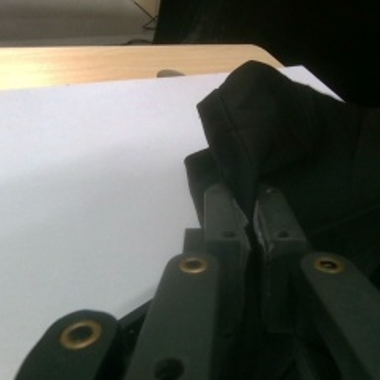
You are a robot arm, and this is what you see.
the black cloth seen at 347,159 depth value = 0.17m
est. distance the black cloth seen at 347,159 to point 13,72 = 0.34m
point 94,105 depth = 0.34m
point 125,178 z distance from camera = 0.29m
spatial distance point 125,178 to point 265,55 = 0.43m
